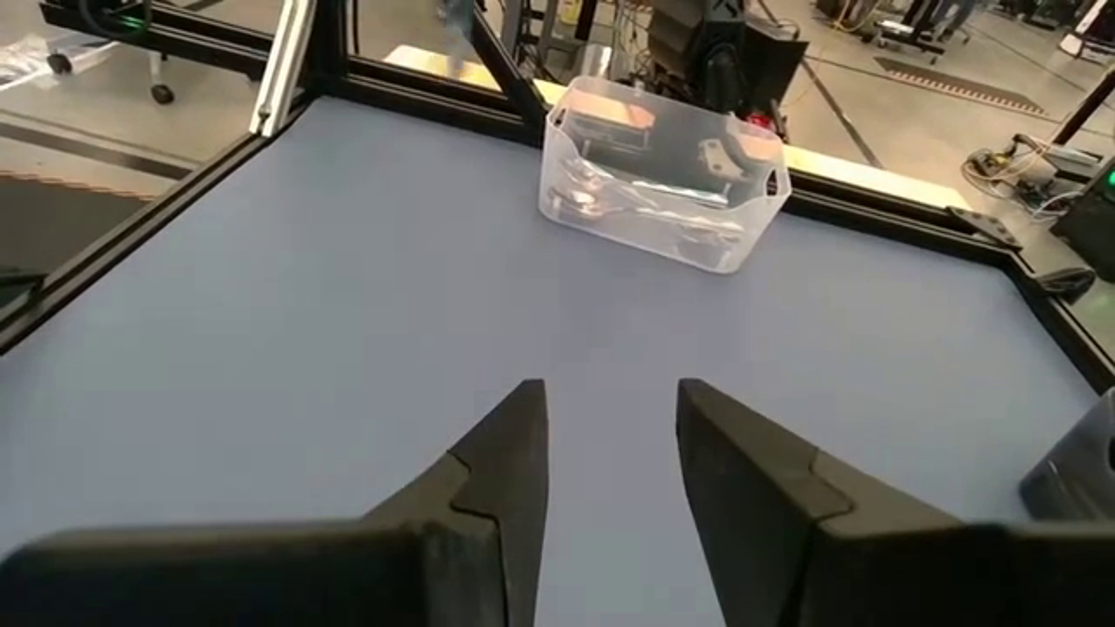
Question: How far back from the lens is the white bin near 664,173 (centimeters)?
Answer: It's 54.2 centimeters away.

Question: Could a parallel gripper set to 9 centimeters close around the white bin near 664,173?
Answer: Nope.

